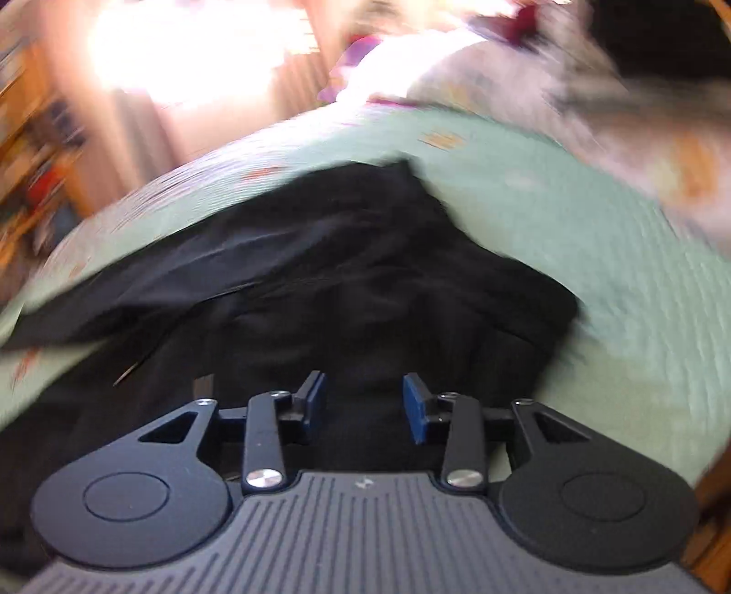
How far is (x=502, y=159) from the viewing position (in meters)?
0.473

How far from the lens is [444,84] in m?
0.698

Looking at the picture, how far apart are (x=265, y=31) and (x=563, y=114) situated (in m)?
2.275

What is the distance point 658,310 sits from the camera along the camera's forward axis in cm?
19.8

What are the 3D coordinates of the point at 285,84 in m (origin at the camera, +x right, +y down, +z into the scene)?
(-0.583, -1.518, 1.992)

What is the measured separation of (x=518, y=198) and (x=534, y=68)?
31.3 centimetres

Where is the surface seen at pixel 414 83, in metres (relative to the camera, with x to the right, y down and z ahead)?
(0.130, -0.623, 0.831)

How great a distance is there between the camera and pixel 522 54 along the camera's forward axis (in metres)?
0.462

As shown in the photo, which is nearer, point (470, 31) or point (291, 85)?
point (470, 31)

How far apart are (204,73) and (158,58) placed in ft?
1.379

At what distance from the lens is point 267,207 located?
0.431 metres

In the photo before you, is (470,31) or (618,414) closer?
(618,414)

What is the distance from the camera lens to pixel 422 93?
804mm

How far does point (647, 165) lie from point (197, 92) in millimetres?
2620

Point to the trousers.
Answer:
(347,274)

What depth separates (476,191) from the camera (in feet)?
1.323

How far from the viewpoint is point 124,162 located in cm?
174.8

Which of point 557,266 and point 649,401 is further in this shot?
point 557,266
